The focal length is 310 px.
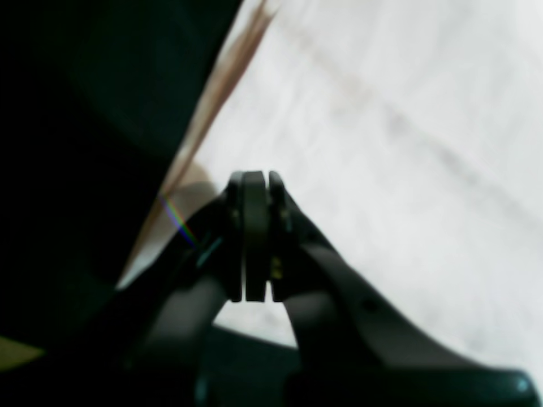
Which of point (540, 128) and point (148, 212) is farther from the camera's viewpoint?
point (540, 128)

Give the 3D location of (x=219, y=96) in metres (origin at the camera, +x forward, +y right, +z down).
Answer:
(0.156, -0.027, -0.054)

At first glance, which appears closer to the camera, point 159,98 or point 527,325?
point 159,98

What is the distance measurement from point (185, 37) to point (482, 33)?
0.186 m

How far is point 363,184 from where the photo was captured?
0.181 m

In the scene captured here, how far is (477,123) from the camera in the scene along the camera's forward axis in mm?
202

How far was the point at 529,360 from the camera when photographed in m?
0.222

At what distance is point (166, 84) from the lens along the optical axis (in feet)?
0.486

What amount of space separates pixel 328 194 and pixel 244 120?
0.203 ft

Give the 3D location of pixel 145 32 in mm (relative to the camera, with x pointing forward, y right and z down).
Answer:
(144, -61, -82)

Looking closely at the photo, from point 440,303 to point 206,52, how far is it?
20.2cm

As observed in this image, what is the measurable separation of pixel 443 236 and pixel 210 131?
15.5 cm

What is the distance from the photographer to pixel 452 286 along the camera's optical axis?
20.1 centimetres

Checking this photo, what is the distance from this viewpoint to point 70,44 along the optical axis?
135 mm

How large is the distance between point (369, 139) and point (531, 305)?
16.8 cm

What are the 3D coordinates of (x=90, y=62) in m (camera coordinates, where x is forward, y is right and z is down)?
(0.138, -0.084, -0.066)

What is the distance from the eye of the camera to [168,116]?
0.149 metres

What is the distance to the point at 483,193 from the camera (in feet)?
0.672

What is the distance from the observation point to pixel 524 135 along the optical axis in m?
0.212

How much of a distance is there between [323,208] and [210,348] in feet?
0.317
